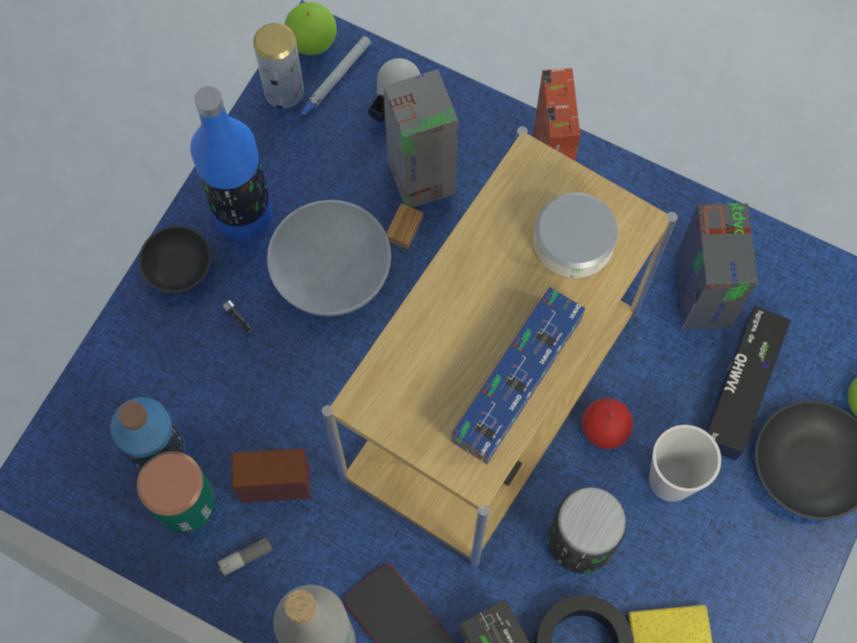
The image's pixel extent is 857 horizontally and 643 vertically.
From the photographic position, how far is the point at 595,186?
1.477 metres

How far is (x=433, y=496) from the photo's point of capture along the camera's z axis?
5.417ft

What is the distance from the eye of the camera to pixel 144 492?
1.559m

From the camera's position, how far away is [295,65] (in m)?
1.762

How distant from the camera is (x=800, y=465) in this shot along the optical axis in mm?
1677

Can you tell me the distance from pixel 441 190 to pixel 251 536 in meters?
0.497

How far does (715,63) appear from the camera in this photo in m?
2.756

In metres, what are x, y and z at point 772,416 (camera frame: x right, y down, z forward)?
(0.415, 0.115, 1.674)

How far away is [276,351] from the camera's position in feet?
5.678

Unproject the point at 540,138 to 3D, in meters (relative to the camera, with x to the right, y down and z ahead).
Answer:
(0.140, -0.228, 1.725)

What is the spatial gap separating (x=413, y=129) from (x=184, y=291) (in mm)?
361

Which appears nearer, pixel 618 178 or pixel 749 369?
pixel 749 369

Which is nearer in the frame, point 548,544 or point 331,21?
point 548,544

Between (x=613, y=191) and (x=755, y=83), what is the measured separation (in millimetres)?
1383

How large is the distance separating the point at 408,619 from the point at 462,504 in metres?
0.147

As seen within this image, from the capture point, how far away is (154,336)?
1.738 m
